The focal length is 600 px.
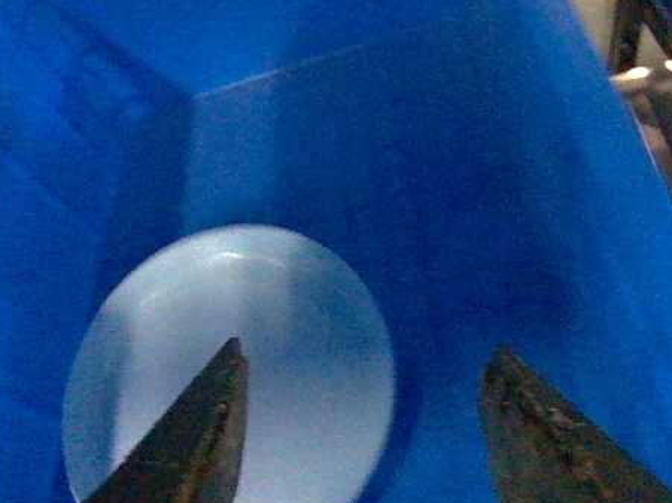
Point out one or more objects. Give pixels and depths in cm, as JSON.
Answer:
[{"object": "pale round tray", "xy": [283, 375], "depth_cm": 34.2}, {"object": "crate", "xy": [313, 78], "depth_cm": 47.3}]

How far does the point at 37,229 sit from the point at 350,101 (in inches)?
9.43

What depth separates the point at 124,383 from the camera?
0.365m

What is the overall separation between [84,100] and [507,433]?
0.455 m

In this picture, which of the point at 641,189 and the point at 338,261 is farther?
the point at 338,261

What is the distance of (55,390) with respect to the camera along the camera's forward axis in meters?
0.376

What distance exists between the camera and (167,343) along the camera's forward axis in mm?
375

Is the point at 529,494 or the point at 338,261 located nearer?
the point at 529,494

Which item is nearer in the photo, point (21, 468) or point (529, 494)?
point (529, 494)

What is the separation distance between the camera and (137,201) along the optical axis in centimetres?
46.5

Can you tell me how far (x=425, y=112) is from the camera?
42.1cm

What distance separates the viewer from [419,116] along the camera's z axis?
420 mm

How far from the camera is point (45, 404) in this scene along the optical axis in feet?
1.196

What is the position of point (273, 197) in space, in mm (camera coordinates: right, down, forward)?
(-45, -39, 427)

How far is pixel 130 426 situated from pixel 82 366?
51 mm

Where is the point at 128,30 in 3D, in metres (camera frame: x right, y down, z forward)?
(-0.159, -0.170, 0.445)

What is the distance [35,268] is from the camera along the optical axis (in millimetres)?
382

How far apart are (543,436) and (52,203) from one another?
0.404m
